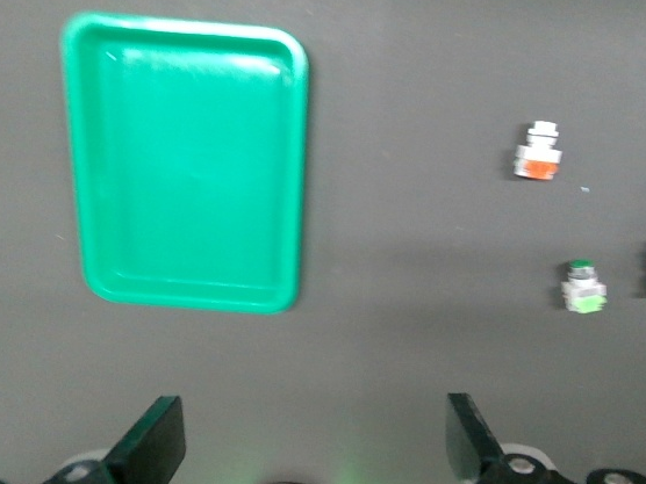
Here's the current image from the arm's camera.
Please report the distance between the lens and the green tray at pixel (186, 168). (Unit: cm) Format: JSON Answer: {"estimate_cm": 55.6}
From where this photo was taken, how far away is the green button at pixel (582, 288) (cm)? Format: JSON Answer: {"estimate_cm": 54.0}
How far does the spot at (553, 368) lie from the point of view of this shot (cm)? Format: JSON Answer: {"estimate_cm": 59.9}
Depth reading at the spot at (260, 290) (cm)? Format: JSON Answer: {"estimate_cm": 58.6}
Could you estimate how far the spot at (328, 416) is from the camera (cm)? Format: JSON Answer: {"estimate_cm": 63.9}
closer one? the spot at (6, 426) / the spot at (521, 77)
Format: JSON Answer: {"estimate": "spot at (521, 77)"}
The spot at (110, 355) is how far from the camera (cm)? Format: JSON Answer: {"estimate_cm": 63.2}
